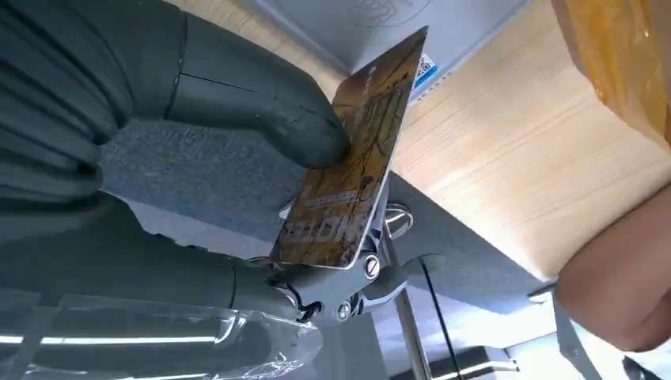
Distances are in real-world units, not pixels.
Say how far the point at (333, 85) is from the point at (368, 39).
4.5cm
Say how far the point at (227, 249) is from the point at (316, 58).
177.1cm
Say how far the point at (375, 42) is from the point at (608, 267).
42.5cm
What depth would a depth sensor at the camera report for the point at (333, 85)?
19.1cm
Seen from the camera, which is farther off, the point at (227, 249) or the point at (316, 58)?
The point at (227, 249)
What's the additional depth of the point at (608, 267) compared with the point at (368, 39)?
25.3cm
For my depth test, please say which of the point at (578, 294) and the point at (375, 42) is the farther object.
The point at (578, 294)
